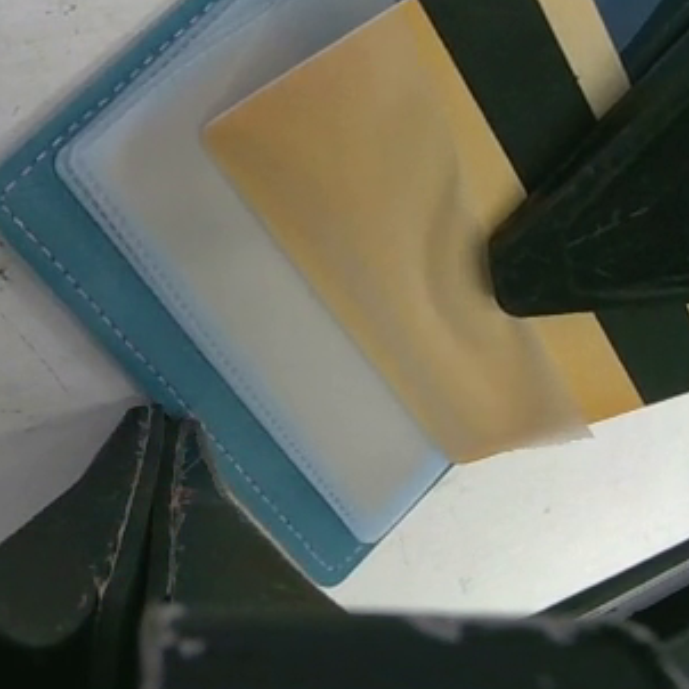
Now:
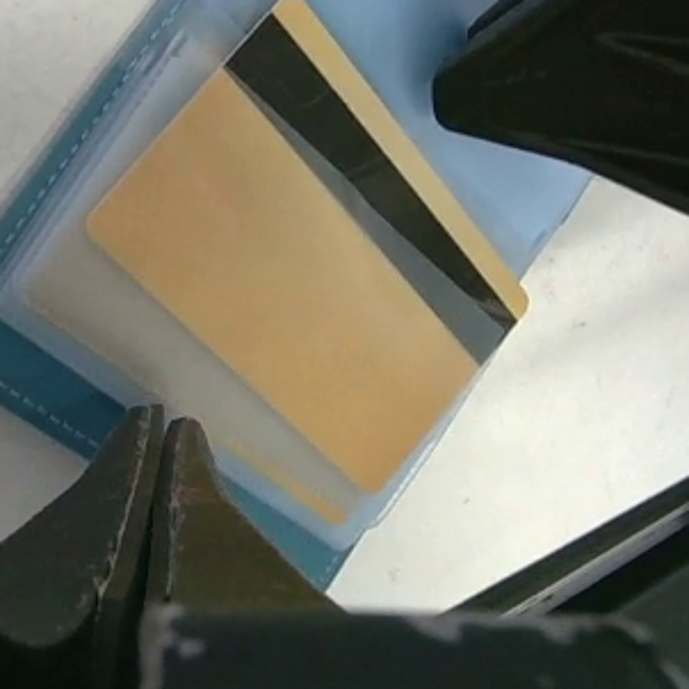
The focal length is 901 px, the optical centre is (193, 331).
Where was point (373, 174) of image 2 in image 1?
moved
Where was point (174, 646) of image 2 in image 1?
on the gripper
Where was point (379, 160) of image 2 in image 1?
moved
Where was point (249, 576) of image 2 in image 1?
on the gripper
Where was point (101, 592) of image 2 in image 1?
on the gripper
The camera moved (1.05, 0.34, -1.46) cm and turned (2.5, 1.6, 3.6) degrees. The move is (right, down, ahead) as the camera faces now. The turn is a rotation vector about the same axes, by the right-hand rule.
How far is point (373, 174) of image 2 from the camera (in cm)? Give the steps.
Match in image 1: it moved, so can't triangulate
Depth by eye ≈ 17.0 cm
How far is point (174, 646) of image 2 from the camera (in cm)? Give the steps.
Match in image 1: it moves with the camera, so can't triangulate
Depth by eye ≈ 3.3 cm
